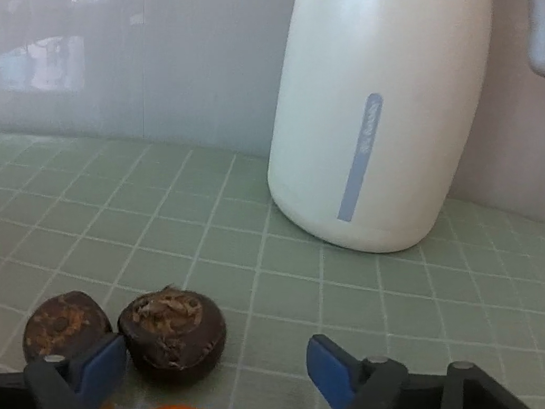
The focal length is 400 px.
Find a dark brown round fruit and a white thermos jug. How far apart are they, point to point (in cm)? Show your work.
Dark brown round fruit: pixel (175, 331), depth ≈ 15.4 cm
White thermos jug: pixel (389, 36), depth ≈ 16.4 cm
Gap across the image ≈ 17.4 cm
Depth gap = 16.4 - 15.4 = 1.0 cm
Straight-line distance = √(gap across the image² + depth gap²) = √(17.4² + 1.0²) = 17.4 cm
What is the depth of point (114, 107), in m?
0.361
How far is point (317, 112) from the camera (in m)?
0.206
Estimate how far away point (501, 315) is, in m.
0.203
